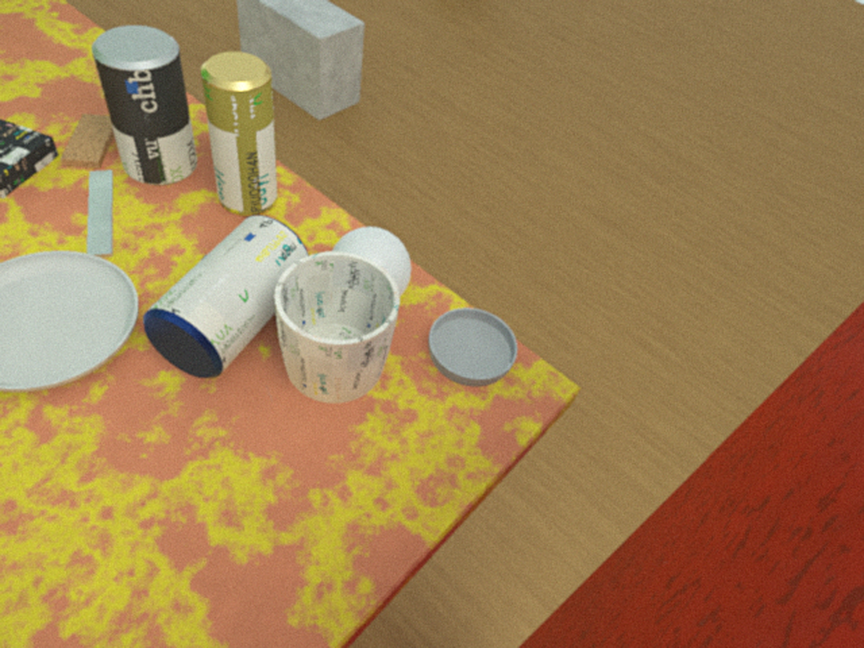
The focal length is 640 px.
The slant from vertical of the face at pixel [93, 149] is 89°.
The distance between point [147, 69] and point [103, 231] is 13.9 cm.
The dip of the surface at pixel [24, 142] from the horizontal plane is 0°.
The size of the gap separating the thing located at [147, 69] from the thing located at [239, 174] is 3.5 cm.
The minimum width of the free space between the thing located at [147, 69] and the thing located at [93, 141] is 1.9 cm.
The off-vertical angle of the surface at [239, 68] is 90°.
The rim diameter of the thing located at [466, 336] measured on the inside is 6.8 cm.
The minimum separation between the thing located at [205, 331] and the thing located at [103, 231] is 9.5 cm.
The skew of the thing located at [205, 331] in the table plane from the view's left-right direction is 65°.
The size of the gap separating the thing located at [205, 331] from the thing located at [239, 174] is 5.3 cm.
